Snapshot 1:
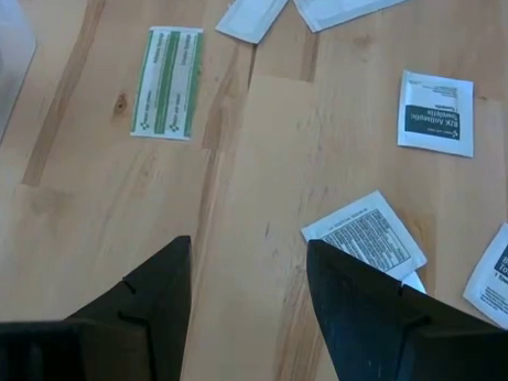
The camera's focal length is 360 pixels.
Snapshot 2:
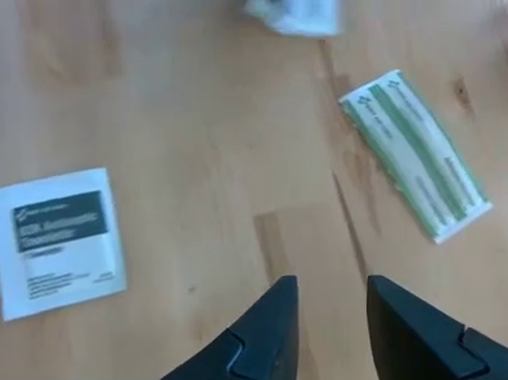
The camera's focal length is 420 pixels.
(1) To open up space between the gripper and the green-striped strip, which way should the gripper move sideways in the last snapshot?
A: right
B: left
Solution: B
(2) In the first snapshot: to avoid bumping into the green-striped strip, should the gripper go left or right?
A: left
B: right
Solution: B
